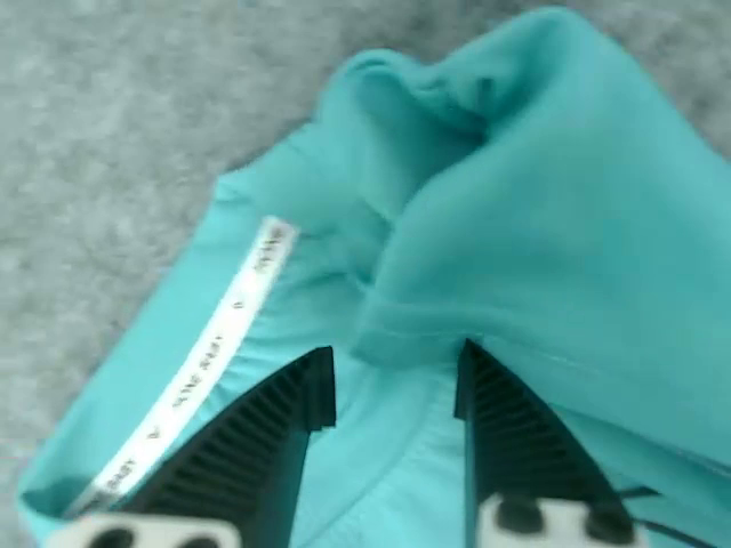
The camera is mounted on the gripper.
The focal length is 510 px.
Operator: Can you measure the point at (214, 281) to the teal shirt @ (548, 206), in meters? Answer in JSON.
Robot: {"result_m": 0.090}
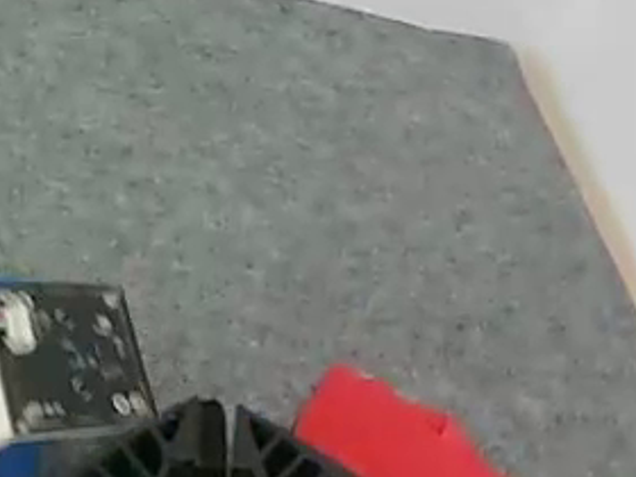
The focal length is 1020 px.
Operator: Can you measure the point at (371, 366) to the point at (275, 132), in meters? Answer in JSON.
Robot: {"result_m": 0.143}
